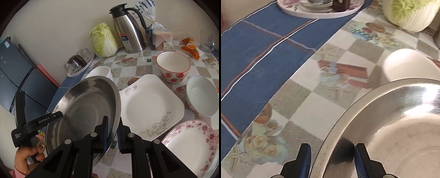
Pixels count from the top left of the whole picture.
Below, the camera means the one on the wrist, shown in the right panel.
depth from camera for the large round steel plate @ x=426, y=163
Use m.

0.121 metres

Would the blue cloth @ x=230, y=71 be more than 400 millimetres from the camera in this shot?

no

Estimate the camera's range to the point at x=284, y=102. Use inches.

9.9 inches

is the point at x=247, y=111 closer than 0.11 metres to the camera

no

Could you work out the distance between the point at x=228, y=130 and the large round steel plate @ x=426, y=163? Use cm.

26.9 centimetres

